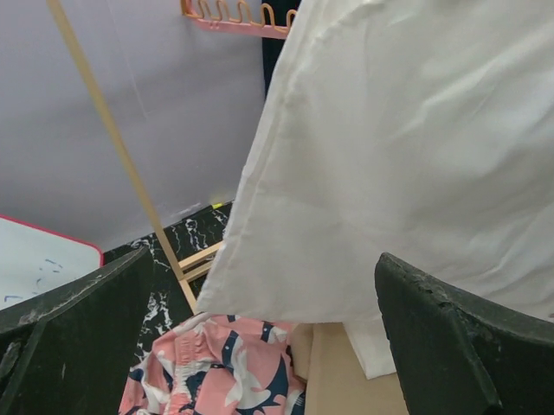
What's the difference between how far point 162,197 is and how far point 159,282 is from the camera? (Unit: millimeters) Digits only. 113
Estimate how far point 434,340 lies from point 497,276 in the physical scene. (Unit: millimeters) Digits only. 233
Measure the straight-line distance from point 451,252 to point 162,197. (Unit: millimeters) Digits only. 631
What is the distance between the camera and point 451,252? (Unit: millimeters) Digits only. 282
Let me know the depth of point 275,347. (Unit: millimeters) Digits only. 493
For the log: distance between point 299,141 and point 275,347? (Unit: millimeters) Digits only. 332
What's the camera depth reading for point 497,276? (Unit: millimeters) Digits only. 289
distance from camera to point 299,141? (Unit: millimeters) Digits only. 254
